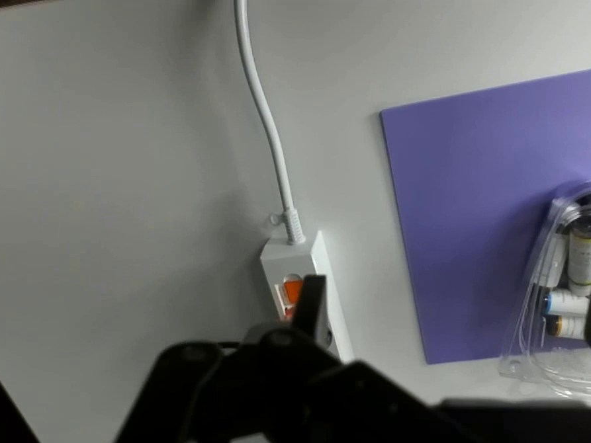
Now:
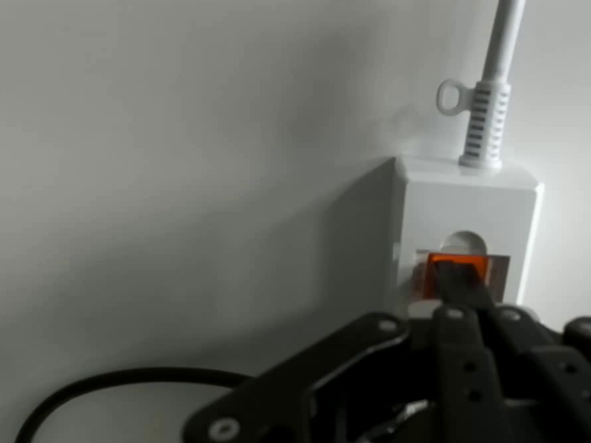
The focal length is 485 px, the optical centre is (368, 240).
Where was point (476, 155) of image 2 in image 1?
[291, 239]
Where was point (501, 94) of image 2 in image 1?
[292, 215]
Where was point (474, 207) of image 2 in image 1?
[290, 264]
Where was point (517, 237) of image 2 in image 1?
[311, 271]
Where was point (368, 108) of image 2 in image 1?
[250, 221]
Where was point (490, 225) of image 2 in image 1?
[299, 269]
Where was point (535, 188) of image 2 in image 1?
[310, 252]
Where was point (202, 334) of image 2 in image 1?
[216, 326]
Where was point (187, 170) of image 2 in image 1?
[186, 261]
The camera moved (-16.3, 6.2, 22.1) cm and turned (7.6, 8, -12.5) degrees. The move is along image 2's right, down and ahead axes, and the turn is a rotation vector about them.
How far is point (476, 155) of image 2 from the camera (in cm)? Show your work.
Match in image 1: (291, 239)
Lens distortion: small
Corrected for the turn = (291, 239) rotated by (-7.6, -8, 12.5) degrees = (214, 279)
Shift in x = 214 - 476 = -262 px
Pixels from centre = 214 - 368 = -154 px
Depth = (focal length × move right - pixels from centre × move ahead) / shift = (485 × (-16.3) - (-154) × 22.1) / (-262) = (-7905.5 - (-3403.4)) / (-262) = -4502.1 / (-262) = 17.2 cm
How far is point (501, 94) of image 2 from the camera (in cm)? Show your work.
Match in image 1: (292, 215)
Lens distortion: small
Corrected for the turn = (292, 215) rotated by (-7.6, -8, 12.5) degrees = (222, 255)
Shift in x = 222 - 501 = -279 px
Pixels from centre = 222 - 368 = -146 px
Depth = (focal length × move right - pixels from centre × move ahead) / shift = (485 × (-16.3) - (-146) × 22.1) / (-279) = (-7905.5 - (-3226.6)) / (-279) = -4678.9 / (-279) = 16.8 cm
